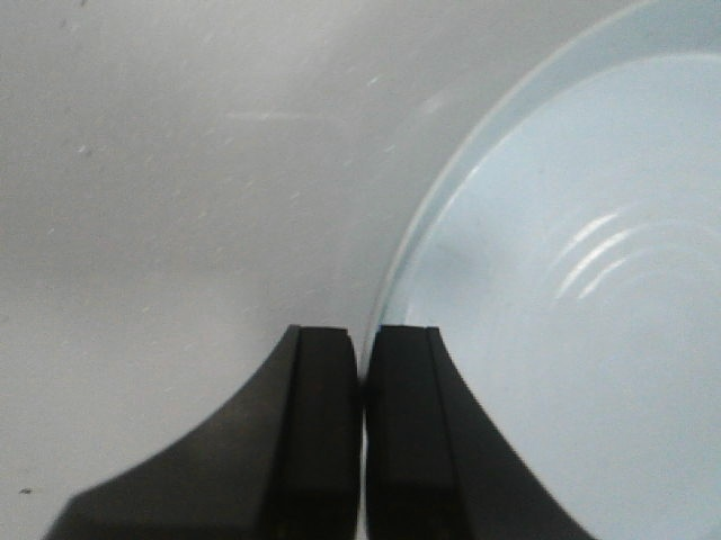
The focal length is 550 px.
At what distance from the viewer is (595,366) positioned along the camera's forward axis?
15.4 centimetres

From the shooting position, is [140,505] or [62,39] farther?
[62,39]

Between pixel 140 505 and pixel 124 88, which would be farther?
pixel 124 88

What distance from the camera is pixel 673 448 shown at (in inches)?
6.38

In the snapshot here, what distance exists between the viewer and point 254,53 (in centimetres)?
14.5

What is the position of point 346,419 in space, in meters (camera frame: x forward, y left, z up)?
(0.086, 0.002, -0.027)

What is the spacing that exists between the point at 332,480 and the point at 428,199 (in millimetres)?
87

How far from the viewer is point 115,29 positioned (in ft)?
0.461

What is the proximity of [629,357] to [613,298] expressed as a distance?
0.018m

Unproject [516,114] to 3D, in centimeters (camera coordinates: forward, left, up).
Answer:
(14.2, -4.0, 3.3)

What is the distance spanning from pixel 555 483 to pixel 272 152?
0.123m

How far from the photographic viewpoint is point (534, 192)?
144 millimetres

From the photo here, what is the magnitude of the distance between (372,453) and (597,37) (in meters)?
0.117

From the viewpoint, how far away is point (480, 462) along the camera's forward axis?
76 mm

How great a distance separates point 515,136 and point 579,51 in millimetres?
27

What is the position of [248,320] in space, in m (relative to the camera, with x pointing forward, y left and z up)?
(0.158, 0.032, -0.022)

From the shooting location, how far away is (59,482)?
0.521 ft

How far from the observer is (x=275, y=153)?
0.150 metres

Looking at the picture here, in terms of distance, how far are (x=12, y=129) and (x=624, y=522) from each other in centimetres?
20.1

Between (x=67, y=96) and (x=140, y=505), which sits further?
(x=67, y=96)

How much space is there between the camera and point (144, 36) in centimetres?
14.2
